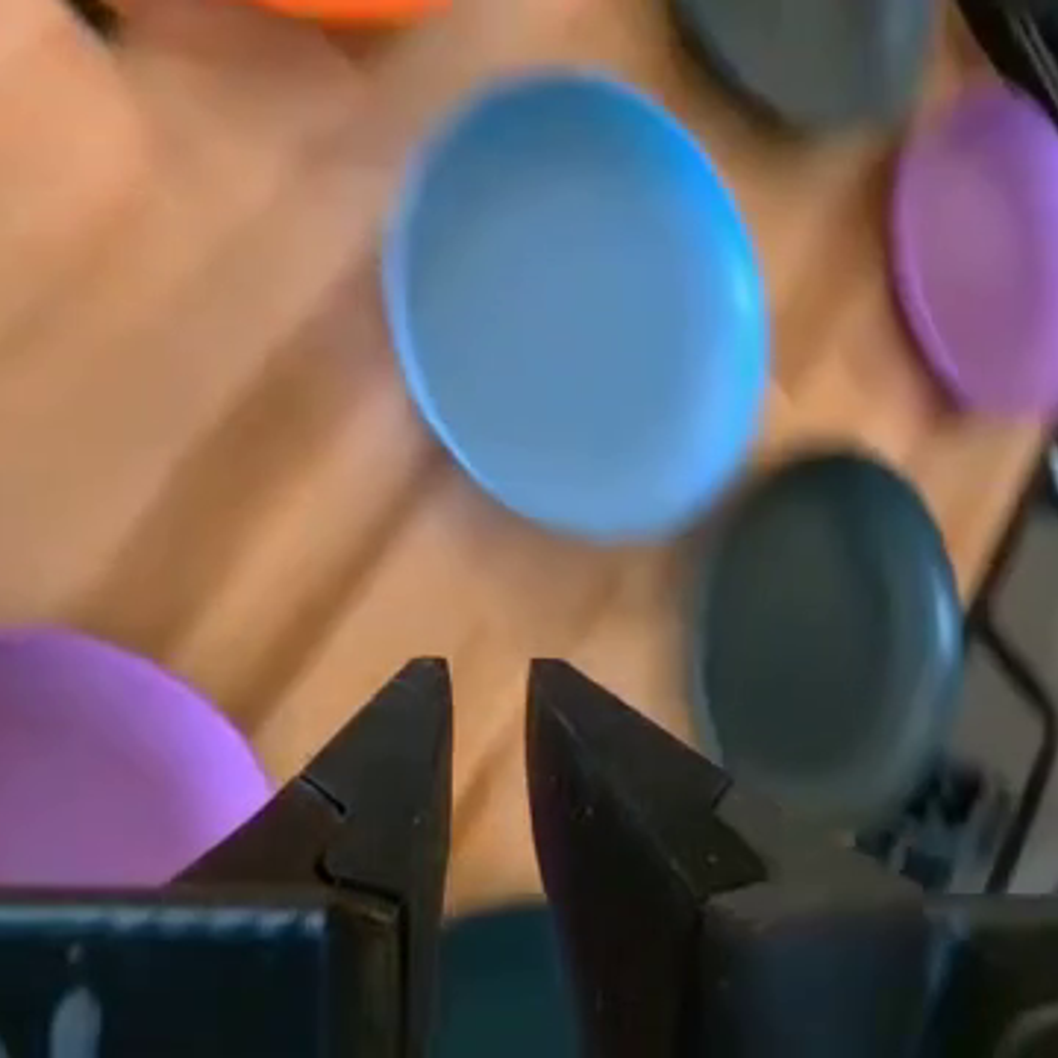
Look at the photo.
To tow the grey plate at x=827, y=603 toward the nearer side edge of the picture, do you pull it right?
yes
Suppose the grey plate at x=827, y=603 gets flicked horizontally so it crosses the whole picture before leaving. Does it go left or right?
left
